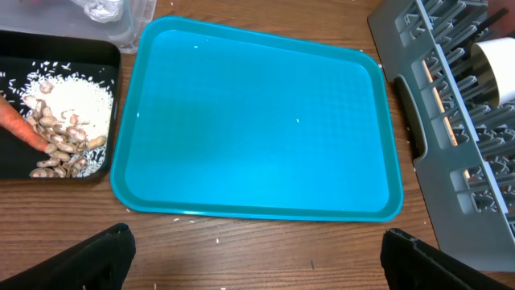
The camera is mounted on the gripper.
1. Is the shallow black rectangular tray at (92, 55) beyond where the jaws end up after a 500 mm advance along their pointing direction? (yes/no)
no
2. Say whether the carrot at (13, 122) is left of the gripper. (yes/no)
yes
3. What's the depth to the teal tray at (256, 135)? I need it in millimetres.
387 mm
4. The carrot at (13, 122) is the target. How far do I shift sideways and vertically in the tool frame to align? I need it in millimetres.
285 mm left, then 35 mm down
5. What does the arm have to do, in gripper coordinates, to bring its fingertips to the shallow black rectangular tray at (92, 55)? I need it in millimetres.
227 mm left, then 27 mm up, then 299 mm forward
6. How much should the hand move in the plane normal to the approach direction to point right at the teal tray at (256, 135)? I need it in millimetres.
3 mm left, then 85 mm down
